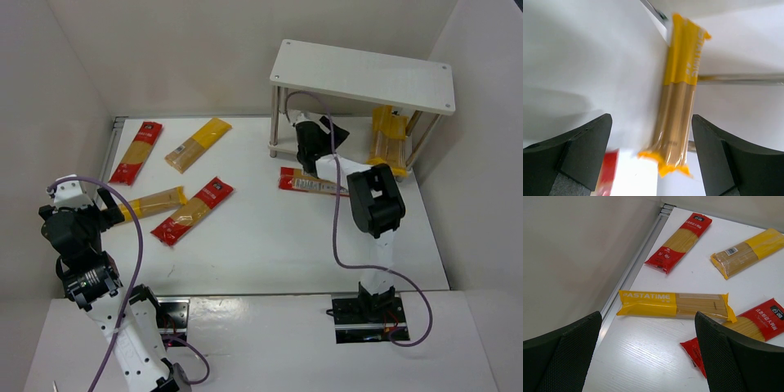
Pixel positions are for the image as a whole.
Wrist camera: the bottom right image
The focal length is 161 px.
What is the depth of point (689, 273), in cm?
51.0
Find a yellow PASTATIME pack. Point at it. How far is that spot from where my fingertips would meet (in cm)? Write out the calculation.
Where the fingertips would meet: pixel (647, 313), depth ~ 14.9 cm
Yellow PASTATIME pack: pixel (674, 304), depth ~ 42.2 cm
Forward = object depth - fingertip depth = 42.2 - 14.9 = 27.3 cm
Right of the fingertips ~ 6.0 cm
Down from the fingertips ~ 0.8 cm
Distance = sqrt(forward**2 + right**2 + down**2) = sqrt(27.3**2 + 6.0**2 + 0.8**2) = 28.0 cm
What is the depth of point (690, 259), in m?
0.536
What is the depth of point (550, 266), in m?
0.314
